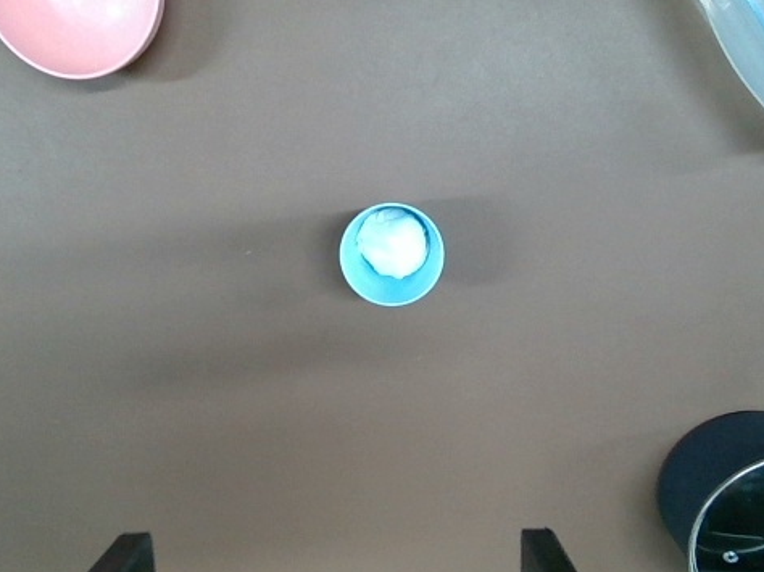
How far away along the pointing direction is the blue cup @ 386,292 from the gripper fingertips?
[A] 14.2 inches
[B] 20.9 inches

A

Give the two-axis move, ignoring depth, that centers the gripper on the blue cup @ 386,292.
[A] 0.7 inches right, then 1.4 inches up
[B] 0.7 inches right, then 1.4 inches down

A

